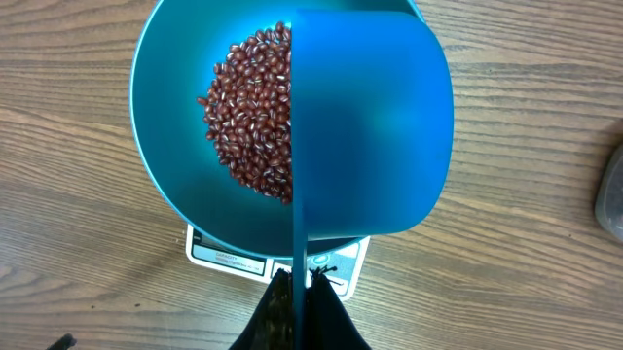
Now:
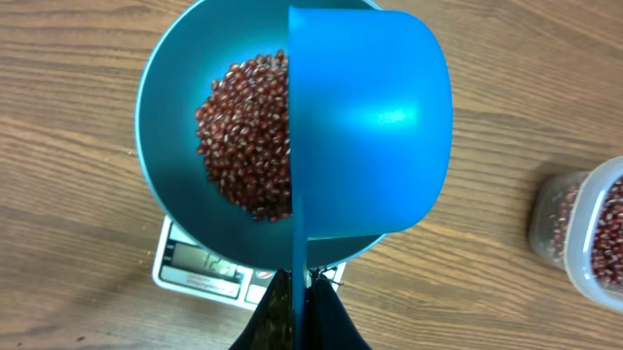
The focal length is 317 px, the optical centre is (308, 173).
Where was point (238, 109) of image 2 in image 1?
[242, 91]
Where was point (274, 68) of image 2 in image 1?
[275, 44]
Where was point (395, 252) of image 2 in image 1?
[426, 229]
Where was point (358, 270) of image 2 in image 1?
[385, 248]
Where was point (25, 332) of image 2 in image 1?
[96, 297]
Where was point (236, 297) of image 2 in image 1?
[262, 273]
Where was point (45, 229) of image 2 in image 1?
[97, 212]
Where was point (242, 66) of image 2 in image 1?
[243, 45]
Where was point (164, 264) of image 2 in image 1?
[194, 243]
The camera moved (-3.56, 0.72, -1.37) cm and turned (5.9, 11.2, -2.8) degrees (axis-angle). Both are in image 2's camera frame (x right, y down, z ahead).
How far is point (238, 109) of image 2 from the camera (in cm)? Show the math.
Match in image 1: (242, 91)
Lens distortion: small
Without the rotation = (242, 91) rotated by (-5.9, -11.2, 2.8) degrees = (180, 116)
Disparity in x = 180 - 238 = -58 px
Pixels from centre = 180 - 308 = -128 px
Depth = (focal length * move right - pixels from centre * move ahead) / disparity = (317 * (-3.56) - (-128) * (-1.37)) / (-58) = (-1128.52 - 175.36) / (-58) = -1303.88 / (-58) = 22.5 cm
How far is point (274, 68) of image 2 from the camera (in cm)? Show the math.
Match in image 1: (275, 44)
Lens distortion: small
Without the rotation = (275, 44) rotated by (-5.9, -11.2, 2.8) degrees = (218, 74)
Disparity in x = 218 - 274 = -56 px
Pixels from centre = 218 - 308 = -90 px
Depth = (focal length * move right - pixels from centre * move ahead) / disparity = (317 * (-3.56) - (-90) * (-1.37)) / (-56) = (-1128.52 - 123.3) / (-56) = -1251.82 / (-56) = 22.4 cm
